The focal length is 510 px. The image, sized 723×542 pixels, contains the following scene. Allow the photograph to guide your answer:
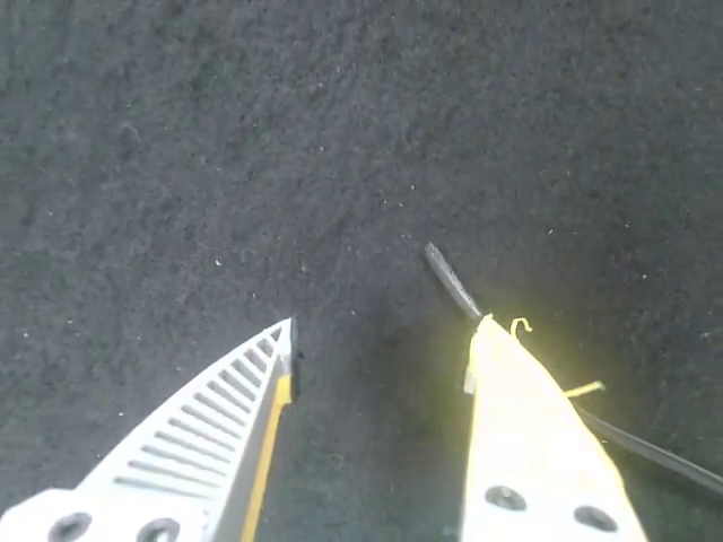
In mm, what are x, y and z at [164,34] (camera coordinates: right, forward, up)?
(-62, 173, 77)

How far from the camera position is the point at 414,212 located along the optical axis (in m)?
0.170

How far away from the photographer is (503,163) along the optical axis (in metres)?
0.174

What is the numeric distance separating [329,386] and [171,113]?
104 millimetres

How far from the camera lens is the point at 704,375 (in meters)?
0.169

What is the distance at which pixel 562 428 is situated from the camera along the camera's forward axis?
9.3cm

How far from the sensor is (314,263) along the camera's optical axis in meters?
0.167

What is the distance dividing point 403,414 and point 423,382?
12 millimetres

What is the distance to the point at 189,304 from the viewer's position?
0.165 meters

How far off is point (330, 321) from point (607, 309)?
0.300 ft

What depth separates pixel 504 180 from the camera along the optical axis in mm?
173

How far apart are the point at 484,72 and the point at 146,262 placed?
0.425 ft

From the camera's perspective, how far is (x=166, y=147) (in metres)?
0.170

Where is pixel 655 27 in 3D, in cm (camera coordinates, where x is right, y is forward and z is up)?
(10.9, 18.3, 8.4)
